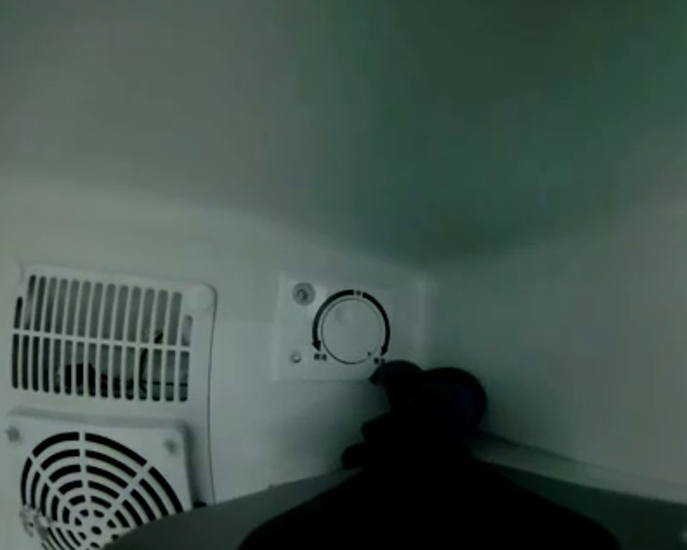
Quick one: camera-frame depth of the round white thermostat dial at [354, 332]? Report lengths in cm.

13.9 cm

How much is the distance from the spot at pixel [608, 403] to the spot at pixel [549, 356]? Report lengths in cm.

3.1 cm

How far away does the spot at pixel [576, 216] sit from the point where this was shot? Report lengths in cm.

7.8 cm

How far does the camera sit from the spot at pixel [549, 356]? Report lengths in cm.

8.3 cm

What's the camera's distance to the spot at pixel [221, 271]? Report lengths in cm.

12.2 cm

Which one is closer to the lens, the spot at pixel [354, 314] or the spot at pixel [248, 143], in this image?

the spot at pixel [248, 143]

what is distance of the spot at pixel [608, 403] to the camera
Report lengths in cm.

5.5 cm

